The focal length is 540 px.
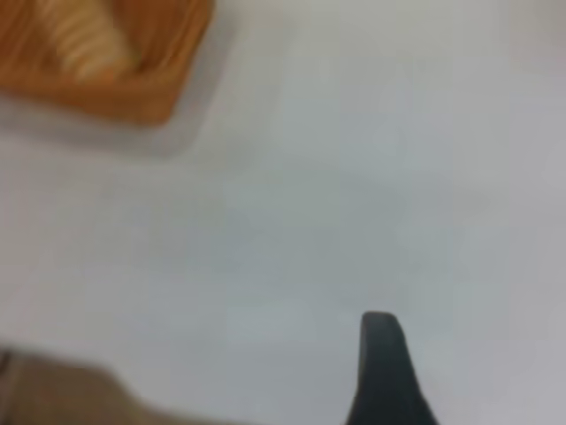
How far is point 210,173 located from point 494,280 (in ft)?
0.855

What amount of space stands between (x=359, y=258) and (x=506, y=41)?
0.991ft

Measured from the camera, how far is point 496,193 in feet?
1.591

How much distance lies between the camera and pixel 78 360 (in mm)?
406

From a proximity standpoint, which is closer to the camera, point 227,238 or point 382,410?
point 382,410

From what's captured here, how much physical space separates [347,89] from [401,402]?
0.475 meters

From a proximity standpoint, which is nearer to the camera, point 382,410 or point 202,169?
point 382,410

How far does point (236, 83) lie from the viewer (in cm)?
53.5

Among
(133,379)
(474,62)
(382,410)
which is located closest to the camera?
(382,410)

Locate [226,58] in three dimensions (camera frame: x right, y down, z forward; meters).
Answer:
(-0.052, -0.161, 0.549)

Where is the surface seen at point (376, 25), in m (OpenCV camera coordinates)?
(0.104, -0.204, 0.575)

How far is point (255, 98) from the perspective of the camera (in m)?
0.527

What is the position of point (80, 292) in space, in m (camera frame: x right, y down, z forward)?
(-0.158, 0.060, 0.432)

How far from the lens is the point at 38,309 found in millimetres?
424

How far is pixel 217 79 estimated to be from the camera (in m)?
0.537

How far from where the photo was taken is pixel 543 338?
42.5 centimetres

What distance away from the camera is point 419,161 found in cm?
49.8

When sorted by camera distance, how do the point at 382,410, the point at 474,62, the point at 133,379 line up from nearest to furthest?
the point at 382,410
the point at 133,379
the point at 474,62

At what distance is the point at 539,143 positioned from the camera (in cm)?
51.1

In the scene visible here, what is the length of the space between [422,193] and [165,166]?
0.233 meters

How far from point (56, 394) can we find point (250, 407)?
0.464 ft

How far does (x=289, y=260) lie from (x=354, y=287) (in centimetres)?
5.7

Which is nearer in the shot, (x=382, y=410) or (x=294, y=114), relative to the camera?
(x=382, y=410)
